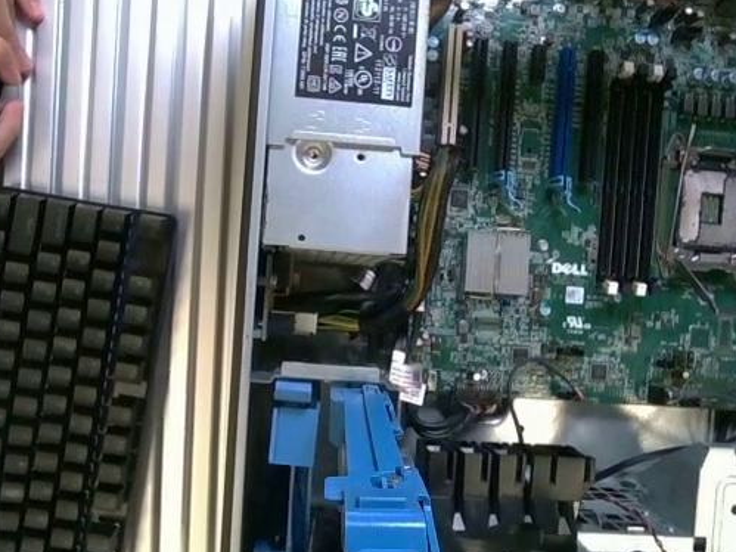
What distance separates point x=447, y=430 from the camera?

40 centimetres, roughly.

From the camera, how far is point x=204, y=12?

The camera is 42 centimetres from point x=204, y=12.

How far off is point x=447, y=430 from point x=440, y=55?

roughly 26 centimetres

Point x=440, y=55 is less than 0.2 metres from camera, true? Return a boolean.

False

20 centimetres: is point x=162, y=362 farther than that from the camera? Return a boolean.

True

